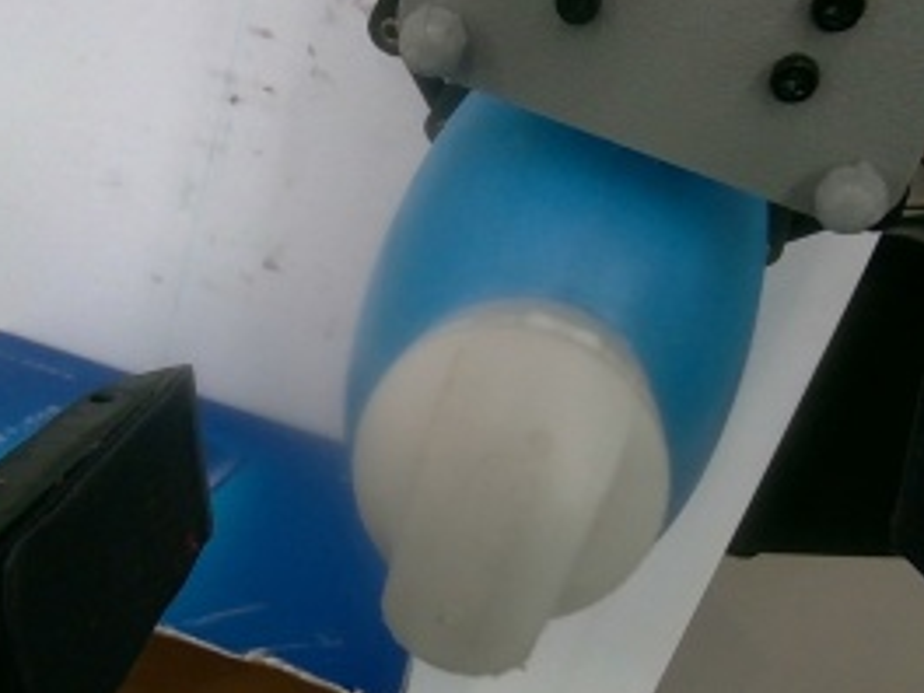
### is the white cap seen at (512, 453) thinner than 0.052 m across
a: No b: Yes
b

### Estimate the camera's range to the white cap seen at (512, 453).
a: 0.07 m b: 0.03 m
a

